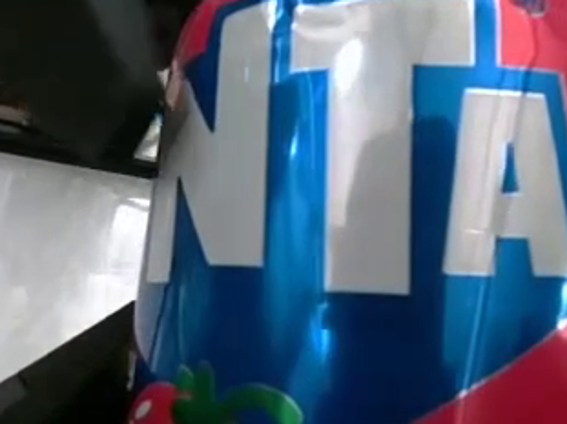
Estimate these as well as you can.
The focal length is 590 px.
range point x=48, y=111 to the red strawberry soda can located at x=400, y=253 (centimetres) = 6
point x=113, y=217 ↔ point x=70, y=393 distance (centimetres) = 36
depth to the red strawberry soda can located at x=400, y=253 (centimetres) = 6
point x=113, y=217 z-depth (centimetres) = 42
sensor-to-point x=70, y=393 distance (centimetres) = 7
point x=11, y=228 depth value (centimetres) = 38
